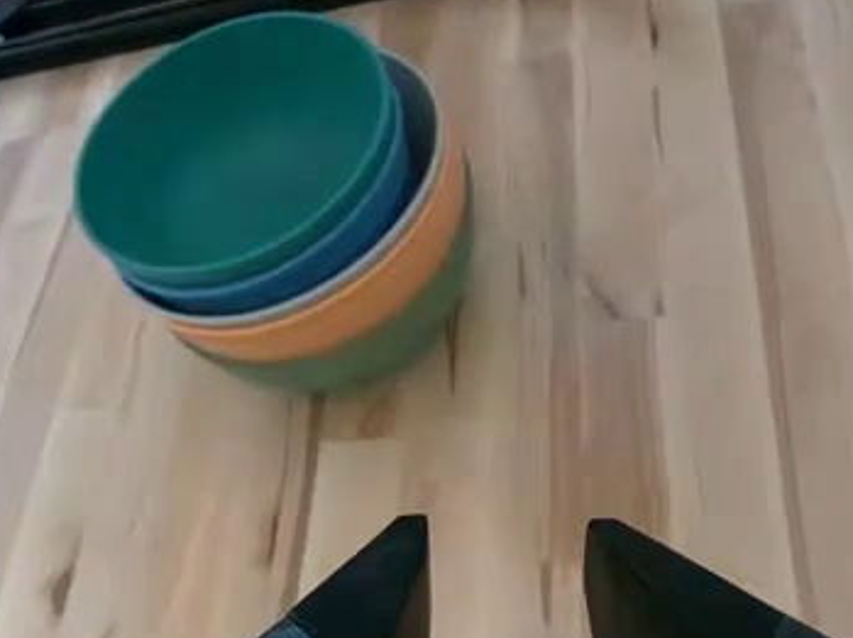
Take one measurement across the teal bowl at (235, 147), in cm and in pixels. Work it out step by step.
Physical span ~ 14.8 cm
Edge pixels: (101, 249), (376, 49)
Span in pixels = sqrt((376 - 101)**2 + (249 - 49)**2) = 340 px
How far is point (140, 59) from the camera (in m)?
0.617
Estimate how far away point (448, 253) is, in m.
0.358
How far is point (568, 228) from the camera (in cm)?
43.5
